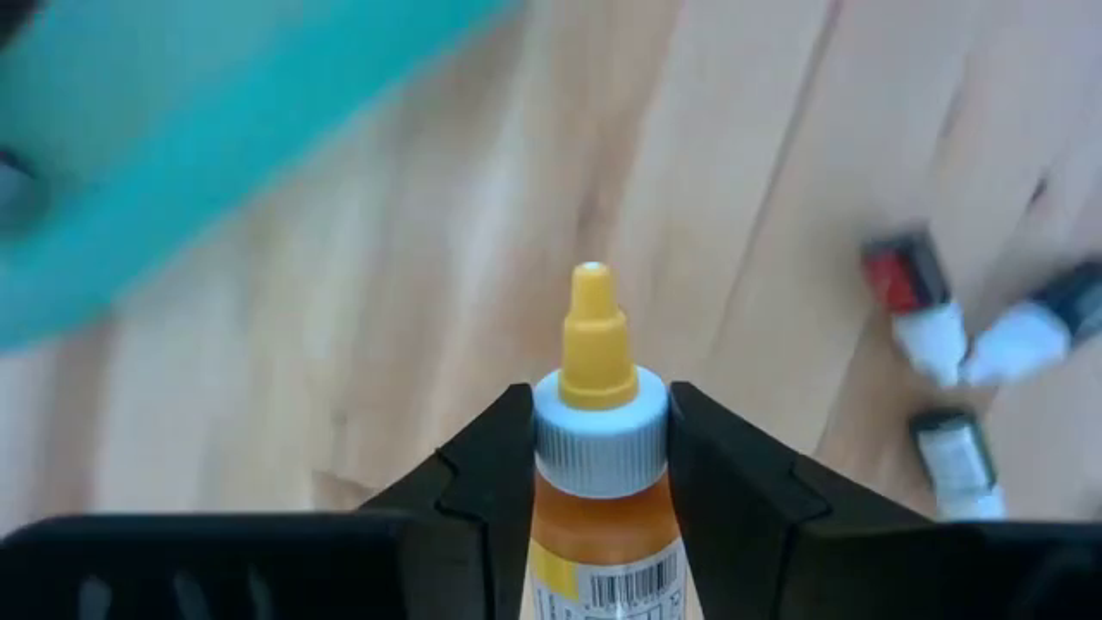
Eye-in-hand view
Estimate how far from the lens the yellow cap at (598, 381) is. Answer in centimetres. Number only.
9.8
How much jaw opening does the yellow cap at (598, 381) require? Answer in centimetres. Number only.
1.1
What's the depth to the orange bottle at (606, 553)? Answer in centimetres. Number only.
10.2
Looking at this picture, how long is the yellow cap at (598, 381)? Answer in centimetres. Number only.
2.5
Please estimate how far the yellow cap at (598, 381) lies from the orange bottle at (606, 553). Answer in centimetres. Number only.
3.2
